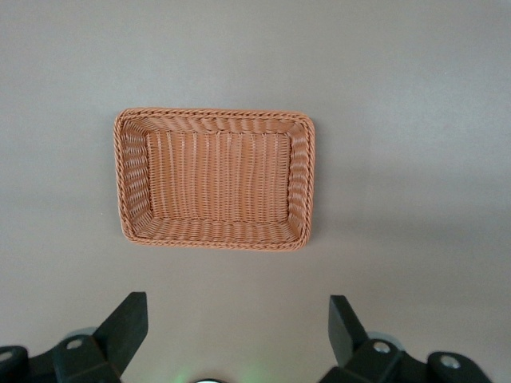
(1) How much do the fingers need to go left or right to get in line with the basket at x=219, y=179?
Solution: 2.6 inches to the left.
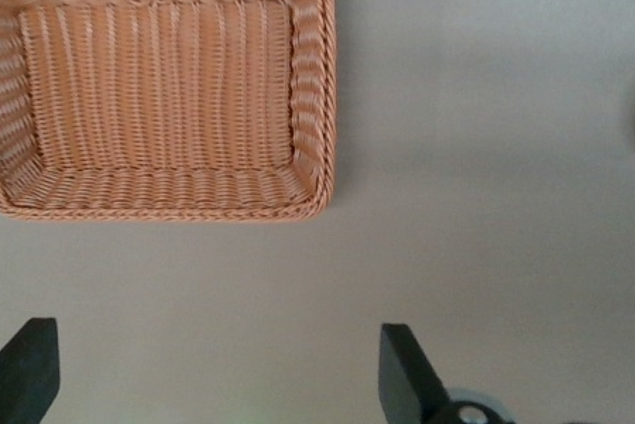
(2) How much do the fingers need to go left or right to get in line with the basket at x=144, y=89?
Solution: 4.1 inches to the left.
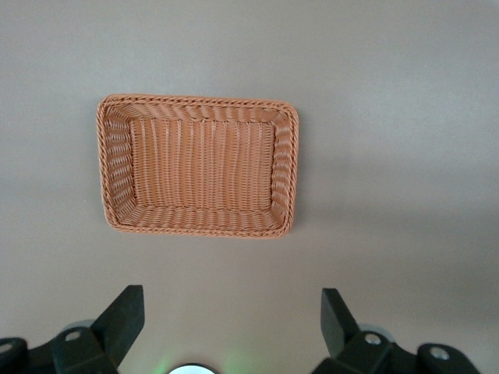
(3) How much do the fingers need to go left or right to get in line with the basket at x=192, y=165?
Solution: 4.1 inches to the left.
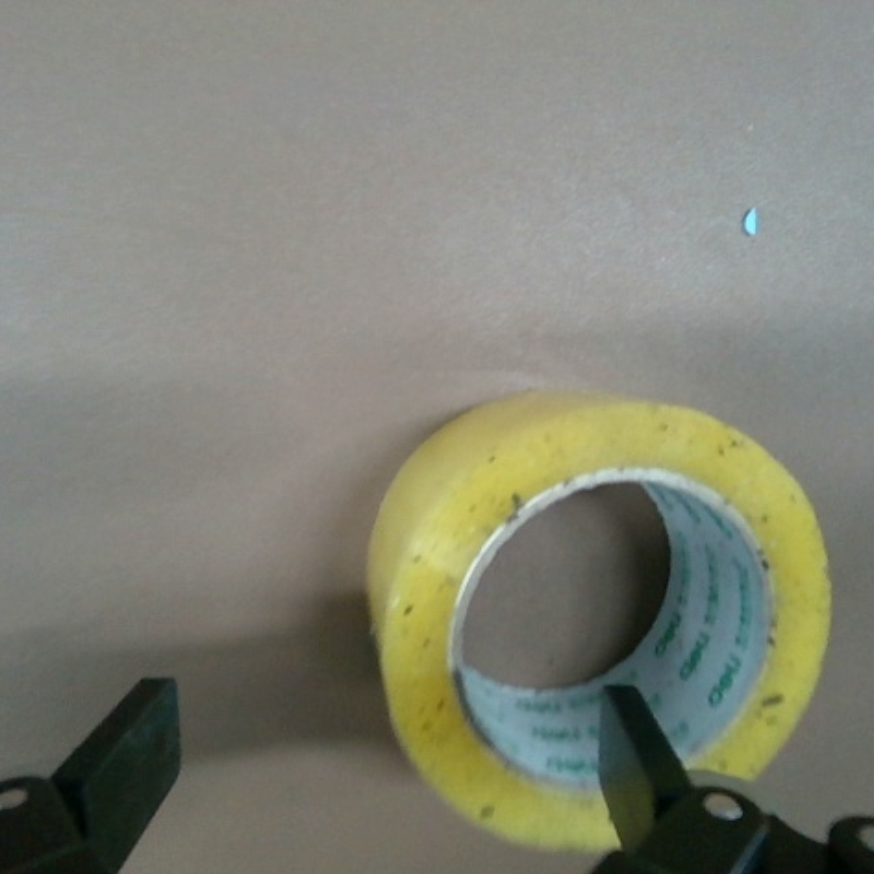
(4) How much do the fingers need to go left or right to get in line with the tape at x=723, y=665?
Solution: 3.2 inches to the right.
